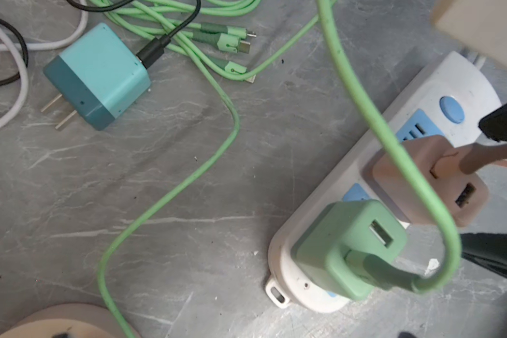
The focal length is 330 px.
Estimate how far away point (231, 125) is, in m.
0.221
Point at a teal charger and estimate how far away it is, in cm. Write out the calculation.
Pixel: (100, 77)
Edge pixels: (70, 102), (128, 49)
Size in the image = √((128 - 70)² + (102 - 49)²) = 79 px
Real size ≈ 4.3 cm
Depth = focal length · real size / size in the image = 330 · 4.3 / 79 = 18.0 cm
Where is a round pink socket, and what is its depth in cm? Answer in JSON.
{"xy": [104, 325], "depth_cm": 17.0}
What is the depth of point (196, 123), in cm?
21.8
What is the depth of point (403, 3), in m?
0.257
